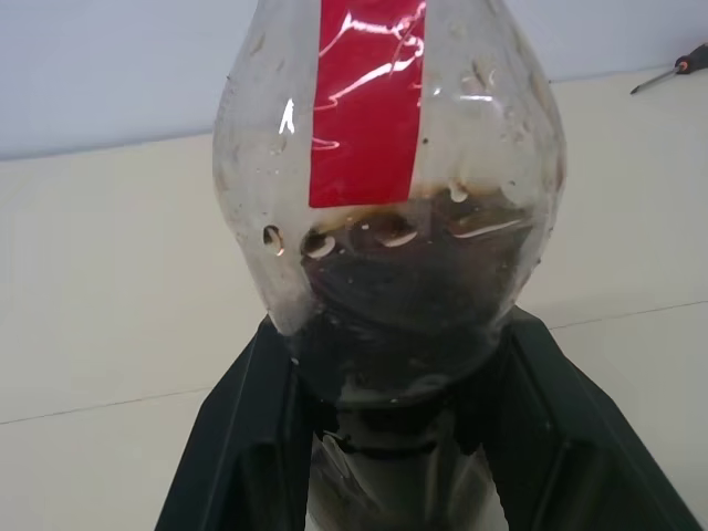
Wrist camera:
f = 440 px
Prompt: Give the 3D distance separating point (614,321) and point (574,372).
Options: 19.7 inches | 6.0 inches | 10.9 inches
Response: 6.0 inches

Prompt: Estimate depth: point (329,507).
Options: 6.7 inches | 1.5 inches | 0.7 inches | 3.2 inches
Response: 3.2 inches

Prompt: the depth at point (415,437)?
Options: 1.2 inches | 1.8 inches | 0.8 inches | 2.7 inches
Response: 2.7 inches

Prompt: I want to know how far point (614,321) is from the camera.
Options: 15.3 inches | 30.5 inches | 7.7 inches | 3.9 inches
Response: 7.7 inches

